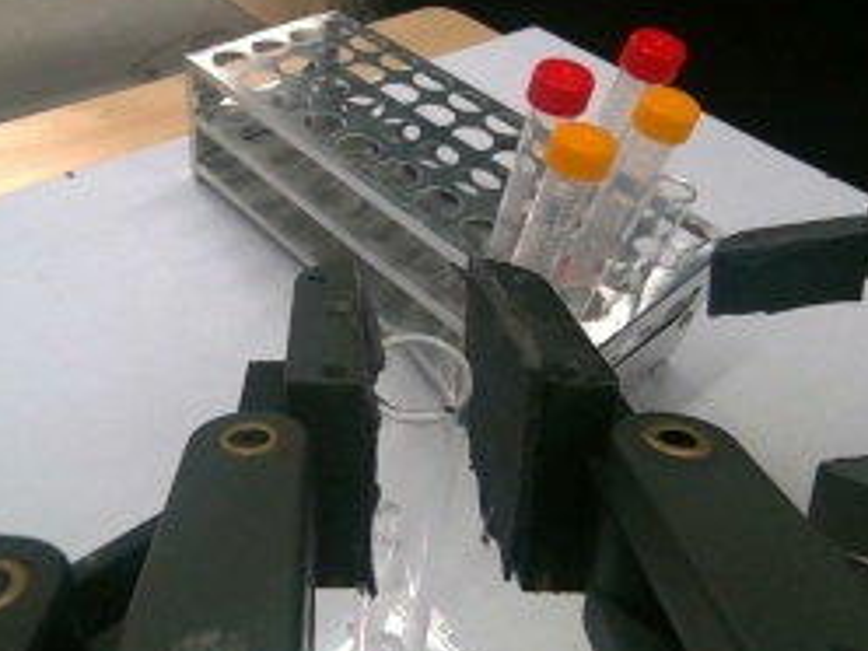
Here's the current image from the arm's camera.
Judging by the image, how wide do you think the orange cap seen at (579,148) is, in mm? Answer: 18 millimetres wide.
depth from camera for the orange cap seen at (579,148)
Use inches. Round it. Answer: Maybe 9 inches.
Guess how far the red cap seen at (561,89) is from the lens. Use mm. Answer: Its depth is about 249 millimetres.
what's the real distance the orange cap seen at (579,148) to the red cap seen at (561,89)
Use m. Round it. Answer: 0.03 metres
